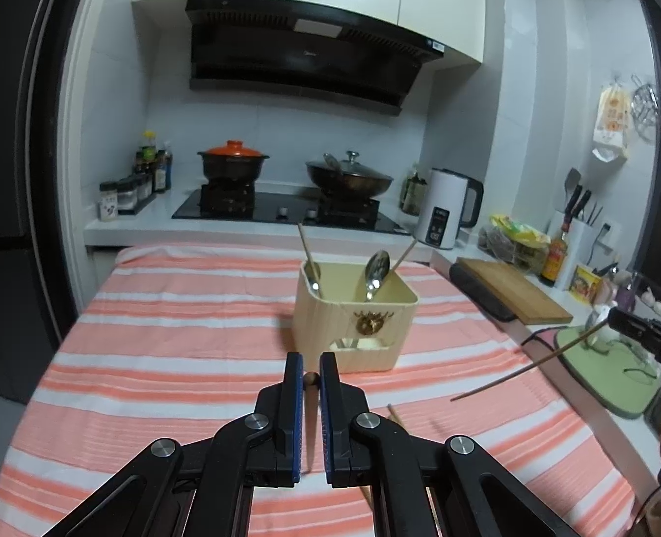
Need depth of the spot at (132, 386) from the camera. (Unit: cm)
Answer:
31.4 centimeters
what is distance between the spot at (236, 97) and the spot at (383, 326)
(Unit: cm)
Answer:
113.6 centimeters
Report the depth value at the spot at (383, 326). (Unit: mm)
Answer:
406 millimeters
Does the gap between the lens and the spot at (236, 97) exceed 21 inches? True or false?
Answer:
true
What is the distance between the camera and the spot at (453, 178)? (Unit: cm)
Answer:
83.7 centimeters
